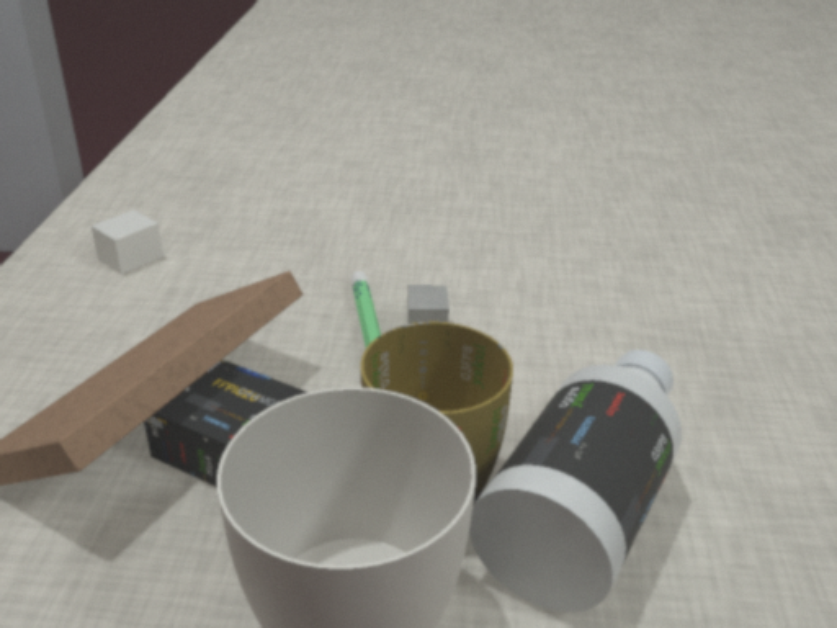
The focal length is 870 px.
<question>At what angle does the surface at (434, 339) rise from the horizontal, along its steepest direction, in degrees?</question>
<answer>89</answer>
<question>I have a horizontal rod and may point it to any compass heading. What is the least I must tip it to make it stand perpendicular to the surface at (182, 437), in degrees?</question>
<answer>0</answer>
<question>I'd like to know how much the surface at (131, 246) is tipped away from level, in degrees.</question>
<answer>90</answer>
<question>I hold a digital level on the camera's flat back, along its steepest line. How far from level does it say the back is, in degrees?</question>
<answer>57</answer>
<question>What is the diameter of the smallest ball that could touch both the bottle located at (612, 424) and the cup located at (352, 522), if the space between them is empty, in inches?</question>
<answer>0.3</answer>
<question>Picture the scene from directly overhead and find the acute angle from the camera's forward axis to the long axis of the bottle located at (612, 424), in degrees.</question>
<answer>29</answer>
